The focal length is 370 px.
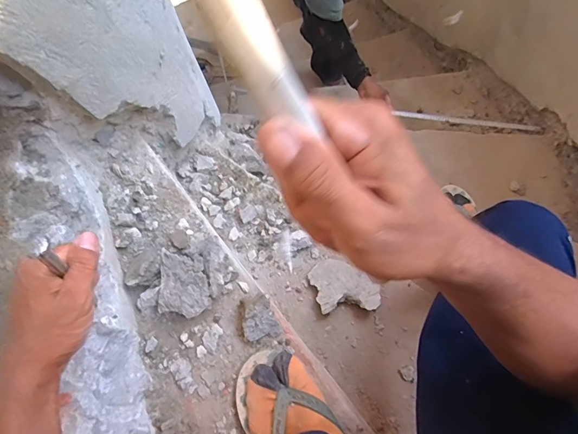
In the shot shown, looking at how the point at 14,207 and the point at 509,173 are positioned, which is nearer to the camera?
the point at 14,207

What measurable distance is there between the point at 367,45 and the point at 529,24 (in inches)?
32.11

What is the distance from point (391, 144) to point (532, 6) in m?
1.18

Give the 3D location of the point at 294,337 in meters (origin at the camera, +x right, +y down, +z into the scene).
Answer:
(0.008, 0.179, 0.547)

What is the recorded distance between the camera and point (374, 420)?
0.68 meters

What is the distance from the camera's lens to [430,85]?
150.2cm

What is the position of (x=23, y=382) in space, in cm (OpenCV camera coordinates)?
(-21.5, 13.3, 29.8)

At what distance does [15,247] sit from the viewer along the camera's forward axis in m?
0.41

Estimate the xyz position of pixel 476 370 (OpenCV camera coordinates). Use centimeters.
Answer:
(21.1, 17.2, 41.3)

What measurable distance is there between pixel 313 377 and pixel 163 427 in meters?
0.22

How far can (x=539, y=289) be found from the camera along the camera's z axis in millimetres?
239

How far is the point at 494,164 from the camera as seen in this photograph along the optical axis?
118.9cm

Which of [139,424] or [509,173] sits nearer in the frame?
[139,424]

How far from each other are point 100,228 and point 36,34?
263 mm

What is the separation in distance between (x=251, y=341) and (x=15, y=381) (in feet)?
0.98

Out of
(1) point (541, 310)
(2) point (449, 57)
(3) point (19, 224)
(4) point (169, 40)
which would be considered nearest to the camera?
(1) point (541, 310)

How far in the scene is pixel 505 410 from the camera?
1.277ft

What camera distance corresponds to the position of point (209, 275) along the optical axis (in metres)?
0.53

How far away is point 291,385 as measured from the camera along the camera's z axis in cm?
49.4

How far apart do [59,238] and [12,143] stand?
0.12 metres

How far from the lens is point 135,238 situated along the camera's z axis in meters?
0.57

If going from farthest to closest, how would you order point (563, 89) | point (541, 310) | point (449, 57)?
point (449, 57) > point (563, 89) > point (541, 310)

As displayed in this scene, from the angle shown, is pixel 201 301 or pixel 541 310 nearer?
pixel 541 310
